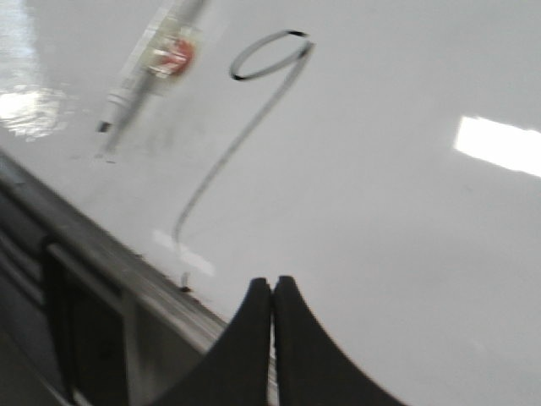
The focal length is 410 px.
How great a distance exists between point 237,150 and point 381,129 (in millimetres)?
91

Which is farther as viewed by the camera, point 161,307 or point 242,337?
point 161,307

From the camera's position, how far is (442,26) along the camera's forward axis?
237mm

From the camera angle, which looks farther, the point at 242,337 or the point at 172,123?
the point at 172,123

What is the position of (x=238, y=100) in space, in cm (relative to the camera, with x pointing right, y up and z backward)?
(-2.4, 6.3, -27.8)

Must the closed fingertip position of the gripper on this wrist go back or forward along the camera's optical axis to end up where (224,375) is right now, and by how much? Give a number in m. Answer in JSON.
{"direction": "back", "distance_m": 0.048}

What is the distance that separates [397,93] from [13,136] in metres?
0.314

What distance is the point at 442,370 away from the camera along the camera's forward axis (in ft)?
0.618

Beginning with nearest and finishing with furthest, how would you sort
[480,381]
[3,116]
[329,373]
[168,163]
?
[329,373] → [480,381] → [168,163] → [3,116]

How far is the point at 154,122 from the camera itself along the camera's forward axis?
30.1 centimetres

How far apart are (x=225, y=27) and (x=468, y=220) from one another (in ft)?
0.703

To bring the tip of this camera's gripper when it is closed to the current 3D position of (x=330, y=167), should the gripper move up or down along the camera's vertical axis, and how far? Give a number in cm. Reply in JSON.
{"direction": "up", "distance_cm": 4.7}

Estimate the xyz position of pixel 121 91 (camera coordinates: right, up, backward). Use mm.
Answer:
(-109, 73, -298)

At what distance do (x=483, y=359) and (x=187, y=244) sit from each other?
0.170m

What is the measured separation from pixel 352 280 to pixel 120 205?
0.166m

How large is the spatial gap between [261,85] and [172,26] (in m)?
0.101

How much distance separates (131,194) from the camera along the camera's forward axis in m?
0.286

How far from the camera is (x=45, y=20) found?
1.336 feet

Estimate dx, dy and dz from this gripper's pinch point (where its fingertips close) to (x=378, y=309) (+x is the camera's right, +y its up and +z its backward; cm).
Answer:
(5.1, -2.6, -8.9)

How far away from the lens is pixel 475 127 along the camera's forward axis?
21.3cm

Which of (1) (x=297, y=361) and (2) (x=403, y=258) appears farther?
(2) (x=403, y=258)

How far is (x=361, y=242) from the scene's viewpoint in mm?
218

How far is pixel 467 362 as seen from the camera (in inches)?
7.29

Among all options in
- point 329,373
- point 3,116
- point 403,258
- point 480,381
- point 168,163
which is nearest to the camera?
point 329,373

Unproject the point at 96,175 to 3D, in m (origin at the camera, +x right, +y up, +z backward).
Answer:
(-0.129, 0.014, -0.303)

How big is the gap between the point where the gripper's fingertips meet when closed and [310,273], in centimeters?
10.9

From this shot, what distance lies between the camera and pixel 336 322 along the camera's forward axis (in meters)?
0.213
